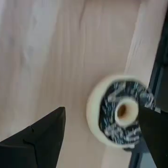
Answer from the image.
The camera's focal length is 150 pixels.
The remaining forward travel before the fingers are even with the chocolate-frosted donut at [120, 112] is 0.045 m.
The gripper's vertical error to the chocolate-frosted donut at [120, 112], expressed in its own frame, is 0.026 m down.
To center on the chocolate-frosted donut at [120, 112], the arm must translate right.
